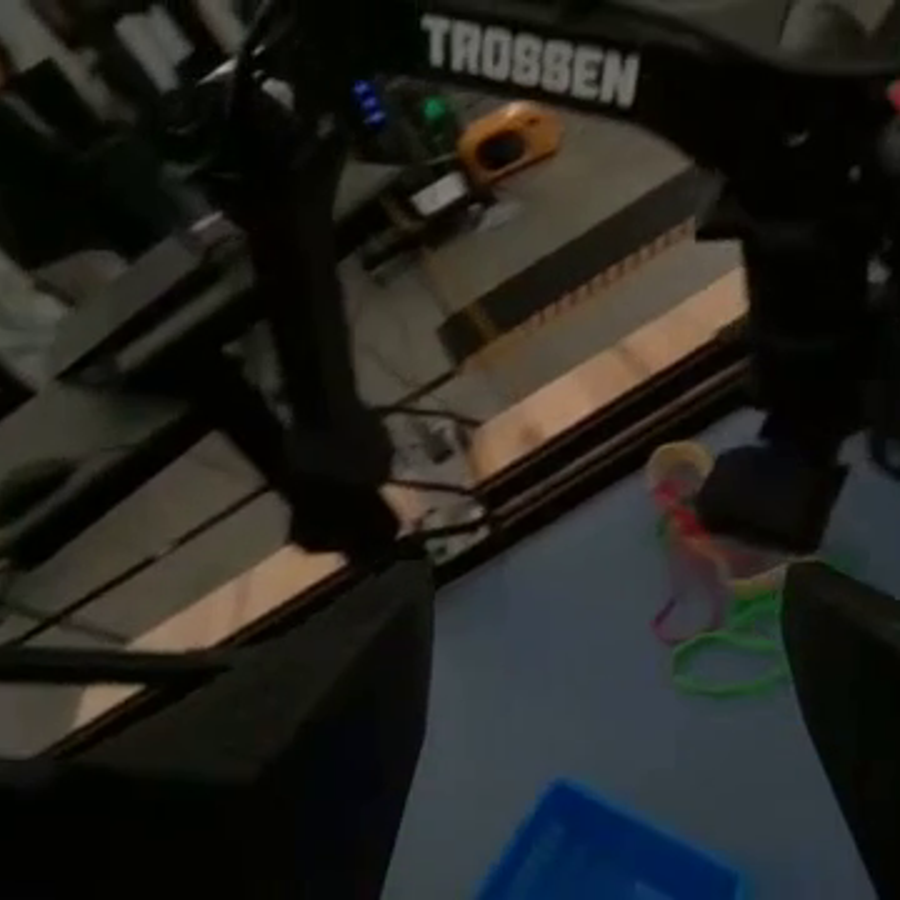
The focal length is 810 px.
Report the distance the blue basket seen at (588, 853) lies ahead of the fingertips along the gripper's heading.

21.4 centimeters.

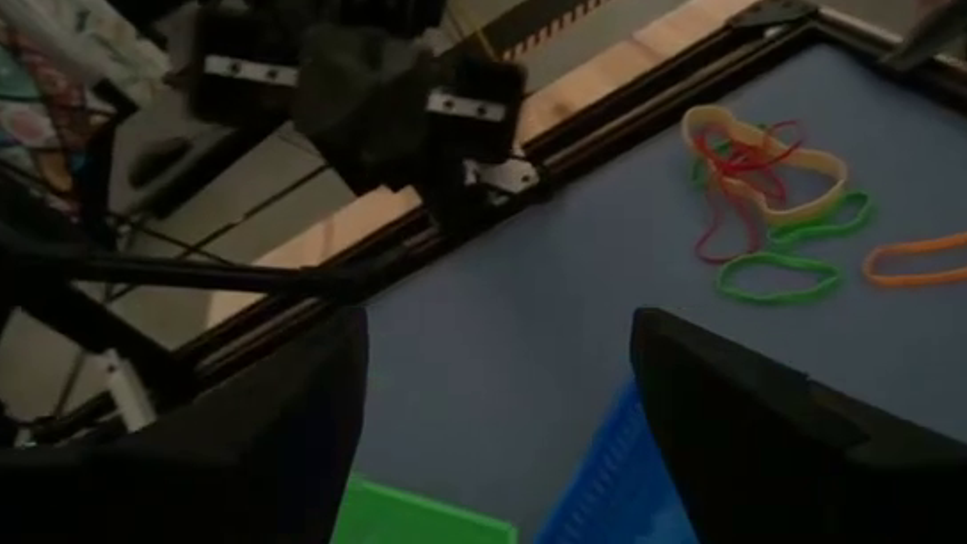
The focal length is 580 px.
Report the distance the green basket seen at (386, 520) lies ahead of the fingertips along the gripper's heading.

19.5 centimeters.

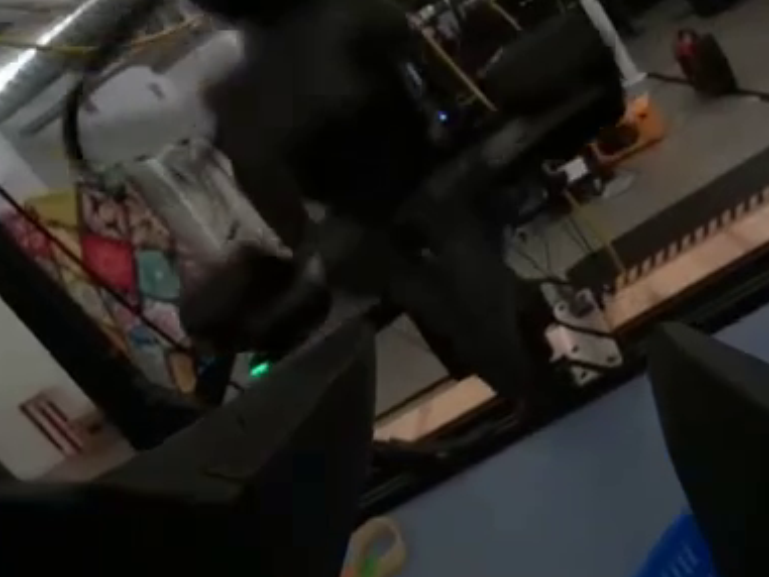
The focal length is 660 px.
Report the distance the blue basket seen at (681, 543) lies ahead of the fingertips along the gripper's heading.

19.5 centimeters.

